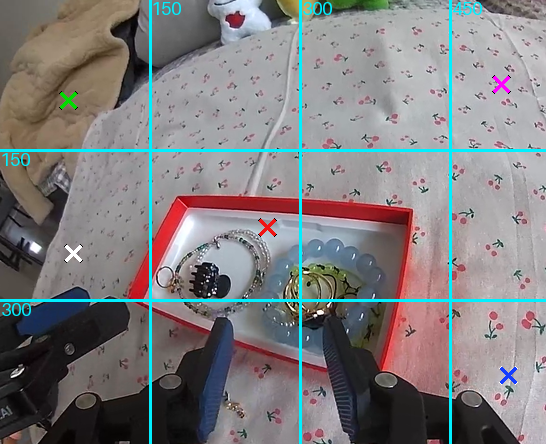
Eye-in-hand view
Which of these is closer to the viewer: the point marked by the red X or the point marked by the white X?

the point marked by the red X

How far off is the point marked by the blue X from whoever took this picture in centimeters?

approximately 10.8 centimetres

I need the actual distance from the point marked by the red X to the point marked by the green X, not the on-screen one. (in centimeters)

approximately 98.2 centimetres

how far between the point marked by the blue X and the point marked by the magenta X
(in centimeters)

approximately 28.5 centimetres

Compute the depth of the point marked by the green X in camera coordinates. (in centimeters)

approximately 75.3 centimetres

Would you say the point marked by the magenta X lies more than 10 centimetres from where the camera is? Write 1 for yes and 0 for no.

1

